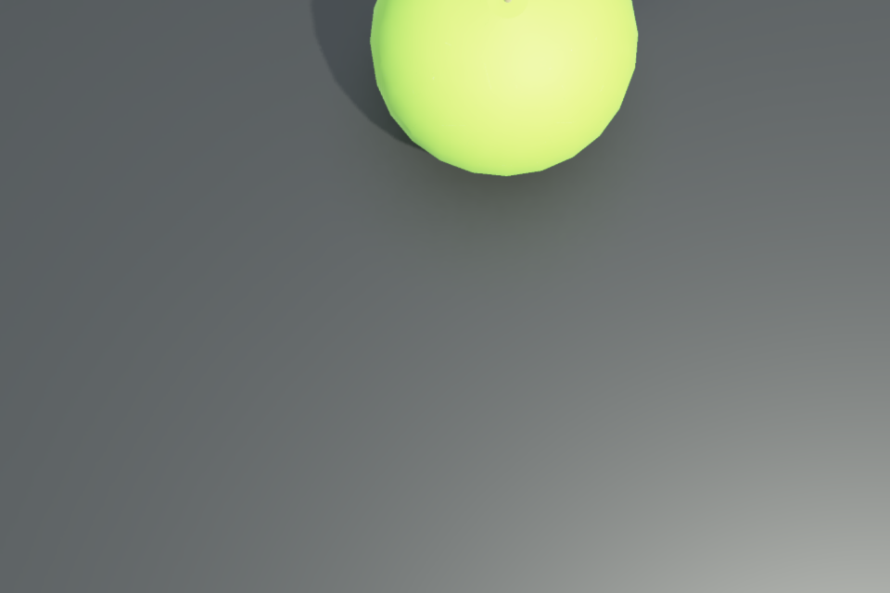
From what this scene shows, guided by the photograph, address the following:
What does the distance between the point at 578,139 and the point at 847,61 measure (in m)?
0.11

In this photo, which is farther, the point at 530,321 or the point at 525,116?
the point at 530,321

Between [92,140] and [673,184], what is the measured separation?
7.62 inches

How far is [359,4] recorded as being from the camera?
1.658 feet

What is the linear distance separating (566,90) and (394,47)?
52mm

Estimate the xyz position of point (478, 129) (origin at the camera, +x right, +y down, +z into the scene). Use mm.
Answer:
(10, -49, 436)

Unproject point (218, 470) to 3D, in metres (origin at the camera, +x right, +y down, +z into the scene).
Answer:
(-0.073, 0.056, 0.479)

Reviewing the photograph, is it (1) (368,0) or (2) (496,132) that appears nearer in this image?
(2) (496,132)

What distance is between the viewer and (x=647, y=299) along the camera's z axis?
1.600 feet

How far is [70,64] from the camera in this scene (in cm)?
50.3

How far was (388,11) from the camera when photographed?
1.453 feet

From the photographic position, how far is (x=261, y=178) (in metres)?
0.49

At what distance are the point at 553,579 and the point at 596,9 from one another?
17.7 centimetres

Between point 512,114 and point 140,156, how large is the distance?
0.450ft

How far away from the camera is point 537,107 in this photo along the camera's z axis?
43.2 cm

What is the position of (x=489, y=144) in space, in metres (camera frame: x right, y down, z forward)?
(0.013, -0.045, 0.441)

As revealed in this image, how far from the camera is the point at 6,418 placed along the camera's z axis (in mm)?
483

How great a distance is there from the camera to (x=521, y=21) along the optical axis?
425 millimetres

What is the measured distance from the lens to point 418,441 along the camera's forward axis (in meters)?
0.48

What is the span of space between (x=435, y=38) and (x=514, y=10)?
0.02 m

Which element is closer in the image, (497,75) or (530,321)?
(497,75)
